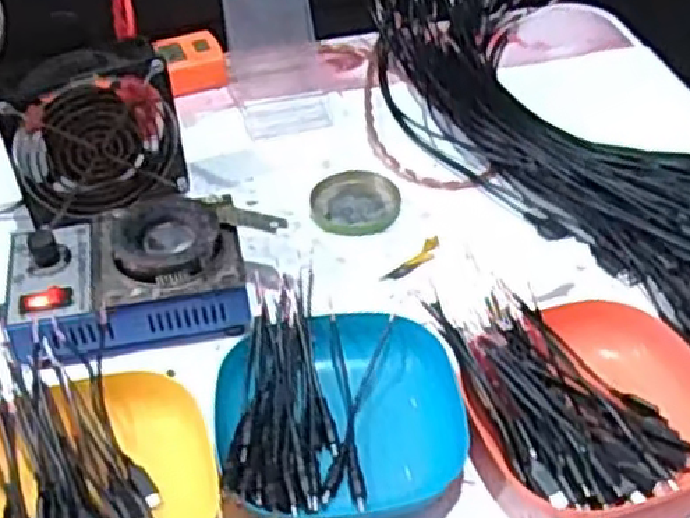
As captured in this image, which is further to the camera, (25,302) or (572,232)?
(572,232)

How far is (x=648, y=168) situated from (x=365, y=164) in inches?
8.41

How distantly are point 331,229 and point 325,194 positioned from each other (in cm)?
3.4

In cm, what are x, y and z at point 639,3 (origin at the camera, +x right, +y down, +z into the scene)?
(29.8, -25.9, 93.8)

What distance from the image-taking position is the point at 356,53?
85.0cm

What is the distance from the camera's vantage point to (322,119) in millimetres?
783

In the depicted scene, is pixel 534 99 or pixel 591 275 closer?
pixel 591 275

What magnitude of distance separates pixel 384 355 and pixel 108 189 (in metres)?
0.252

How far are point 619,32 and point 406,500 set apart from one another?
541 mm

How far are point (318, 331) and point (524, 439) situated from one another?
143 mm

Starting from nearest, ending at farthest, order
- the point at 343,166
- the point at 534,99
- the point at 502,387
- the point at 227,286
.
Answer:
1. the point at 502,387
2. the point at 227,286
3. the point at 343,166
4. the point at 534,99

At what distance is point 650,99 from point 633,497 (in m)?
0.423

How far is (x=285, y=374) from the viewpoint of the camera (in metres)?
0.548

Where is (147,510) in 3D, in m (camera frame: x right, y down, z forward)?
(-0.108, 0.136, 0.507)

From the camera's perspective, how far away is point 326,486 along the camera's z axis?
511 millimetres

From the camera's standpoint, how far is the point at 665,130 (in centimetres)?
76.8

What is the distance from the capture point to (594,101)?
0.812 meters

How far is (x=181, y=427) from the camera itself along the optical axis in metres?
0.537

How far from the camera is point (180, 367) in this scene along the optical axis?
58.6 centimetres

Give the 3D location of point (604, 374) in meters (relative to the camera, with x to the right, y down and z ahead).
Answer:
(0.156, 0.070, 0.556)

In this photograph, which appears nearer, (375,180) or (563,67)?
(375,180)

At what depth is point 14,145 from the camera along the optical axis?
647 mm

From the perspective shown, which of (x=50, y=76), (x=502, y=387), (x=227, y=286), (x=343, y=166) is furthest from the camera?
(x=343, y=166)
